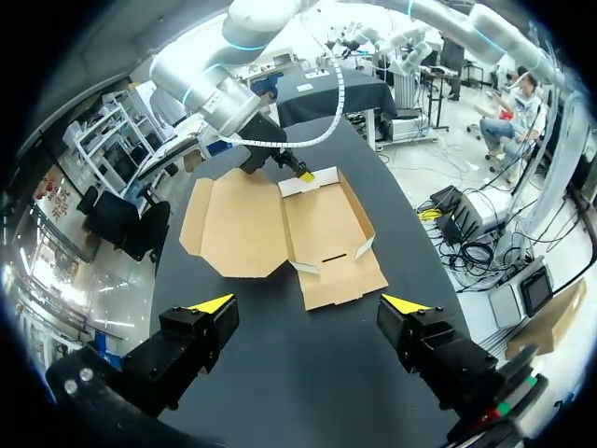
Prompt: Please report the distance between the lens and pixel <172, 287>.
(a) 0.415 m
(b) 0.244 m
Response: a

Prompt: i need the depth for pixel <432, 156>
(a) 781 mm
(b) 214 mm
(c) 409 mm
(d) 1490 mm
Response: d

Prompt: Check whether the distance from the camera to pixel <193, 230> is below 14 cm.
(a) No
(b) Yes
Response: a

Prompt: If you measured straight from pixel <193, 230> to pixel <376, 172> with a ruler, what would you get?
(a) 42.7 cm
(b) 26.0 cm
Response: a

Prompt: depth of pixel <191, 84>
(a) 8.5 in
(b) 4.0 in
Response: a

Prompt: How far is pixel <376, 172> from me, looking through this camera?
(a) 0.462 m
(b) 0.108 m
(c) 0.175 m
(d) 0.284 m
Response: a

